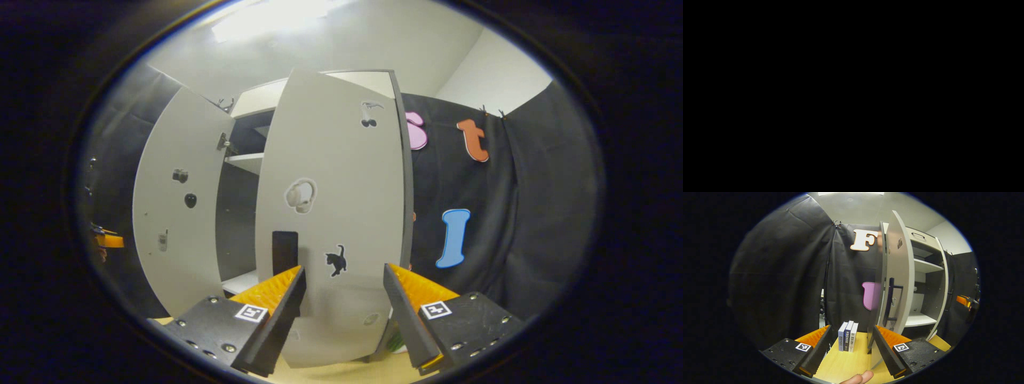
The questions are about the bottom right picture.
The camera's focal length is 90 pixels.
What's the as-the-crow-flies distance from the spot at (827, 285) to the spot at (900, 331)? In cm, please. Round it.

69 cm

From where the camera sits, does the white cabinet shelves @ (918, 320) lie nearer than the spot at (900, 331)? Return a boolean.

false

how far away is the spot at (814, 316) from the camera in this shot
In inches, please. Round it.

26 in

